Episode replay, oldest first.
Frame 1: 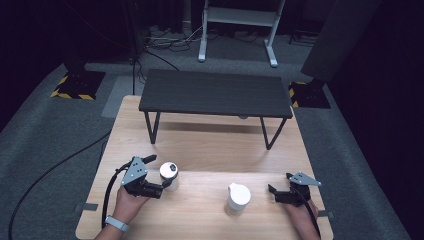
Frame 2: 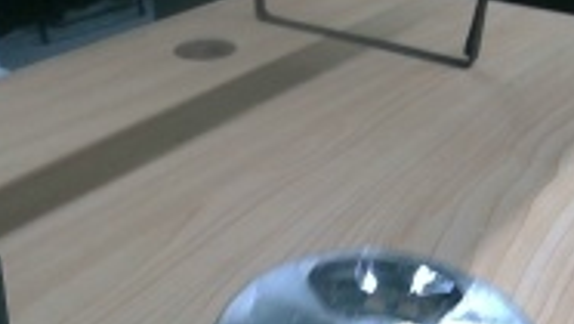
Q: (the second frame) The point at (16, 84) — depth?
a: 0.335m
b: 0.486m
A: b
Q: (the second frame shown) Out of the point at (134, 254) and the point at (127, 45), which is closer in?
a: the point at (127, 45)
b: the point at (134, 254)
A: b
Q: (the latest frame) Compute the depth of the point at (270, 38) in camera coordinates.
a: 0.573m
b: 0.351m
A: a
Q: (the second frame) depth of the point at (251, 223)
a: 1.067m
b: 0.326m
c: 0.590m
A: b
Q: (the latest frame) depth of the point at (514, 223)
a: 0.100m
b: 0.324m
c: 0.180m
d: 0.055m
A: b
